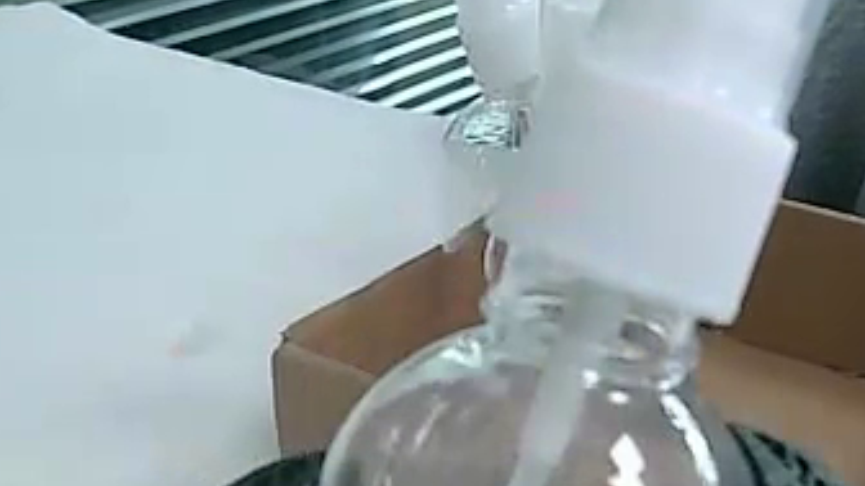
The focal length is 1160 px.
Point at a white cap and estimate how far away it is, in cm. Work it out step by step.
Position in the image: (647, 183)
Opposite edges: (606, 3), (802, 75)
Span in the image = √((802 - 606)² + (75 - 3)²) = 209 px
True span ≈ 1.7 cm
Depth = focal length × true span / span in the image = 1160 × 1.7 / 209 = 9.4 cm
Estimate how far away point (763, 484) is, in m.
0.112
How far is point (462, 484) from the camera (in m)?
0.099
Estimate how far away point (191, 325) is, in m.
0.379
